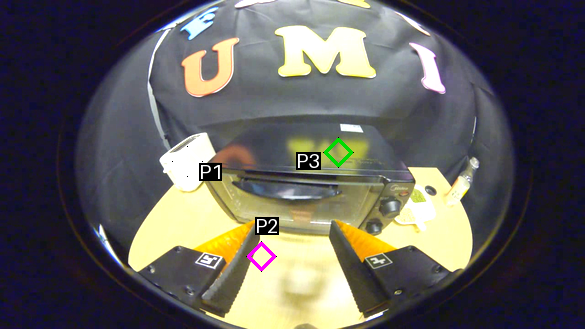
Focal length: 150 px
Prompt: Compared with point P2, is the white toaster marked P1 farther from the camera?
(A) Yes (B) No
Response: (A)

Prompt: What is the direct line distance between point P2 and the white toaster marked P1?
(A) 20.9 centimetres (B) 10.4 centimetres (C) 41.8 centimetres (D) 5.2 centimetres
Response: (C)

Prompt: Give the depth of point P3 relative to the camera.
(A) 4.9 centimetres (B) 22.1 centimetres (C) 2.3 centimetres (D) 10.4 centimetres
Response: (B)

